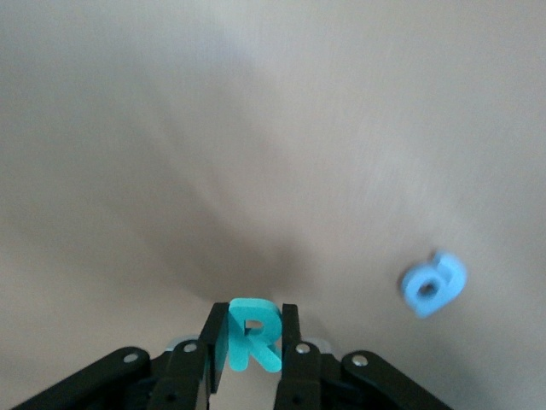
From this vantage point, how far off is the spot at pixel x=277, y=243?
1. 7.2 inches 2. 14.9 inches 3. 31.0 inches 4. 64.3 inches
1
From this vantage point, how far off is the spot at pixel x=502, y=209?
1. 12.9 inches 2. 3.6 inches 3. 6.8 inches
3
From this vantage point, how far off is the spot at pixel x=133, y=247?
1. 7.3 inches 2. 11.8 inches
1
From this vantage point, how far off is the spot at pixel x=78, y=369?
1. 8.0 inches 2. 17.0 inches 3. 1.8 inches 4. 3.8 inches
1
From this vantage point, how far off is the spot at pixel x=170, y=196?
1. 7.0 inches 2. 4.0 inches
1
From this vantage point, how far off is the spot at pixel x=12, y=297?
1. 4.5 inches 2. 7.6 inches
2
